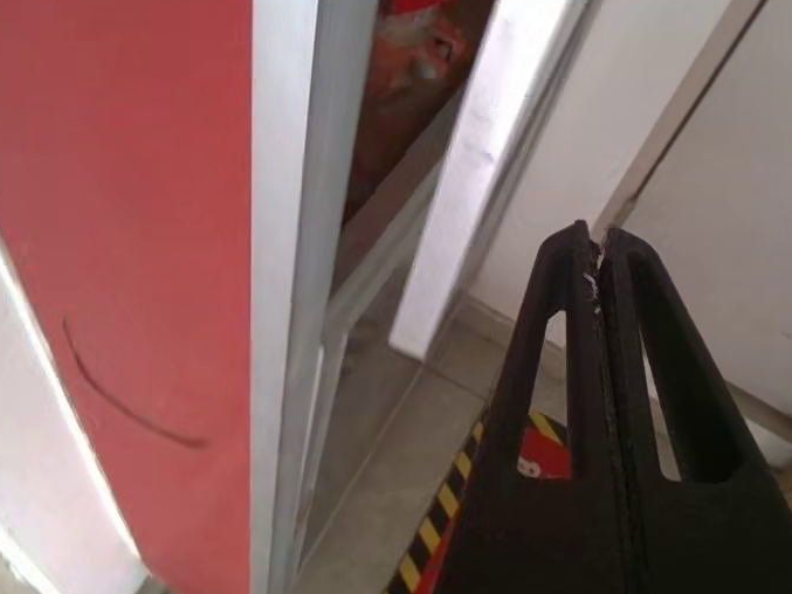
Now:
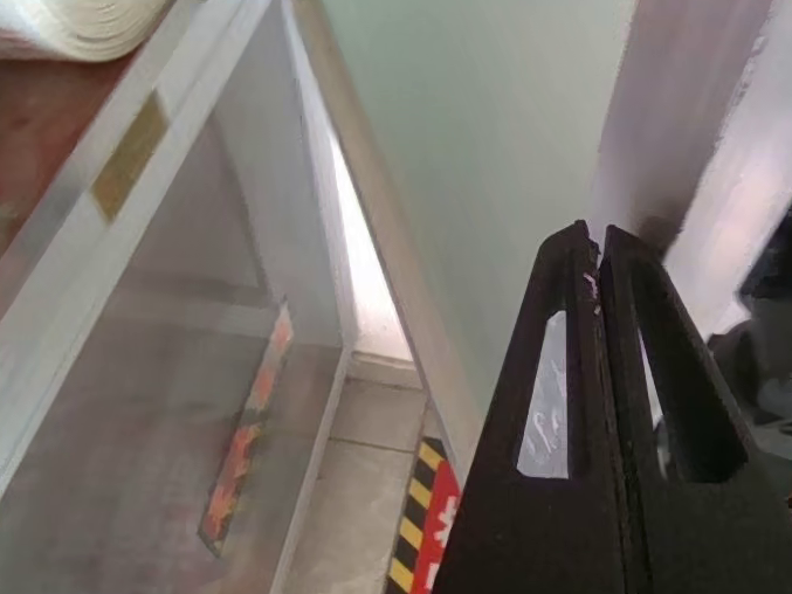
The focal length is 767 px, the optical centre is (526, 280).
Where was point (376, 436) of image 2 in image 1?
[460, 376]
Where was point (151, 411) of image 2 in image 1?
hidden
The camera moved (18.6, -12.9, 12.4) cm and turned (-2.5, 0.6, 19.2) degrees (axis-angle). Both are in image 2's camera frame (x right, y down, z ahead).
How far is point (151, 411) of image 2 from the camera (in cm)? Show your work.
Match in image 1: hidden, so can't triangulate
Depth by eye ≈ 59.1 cm
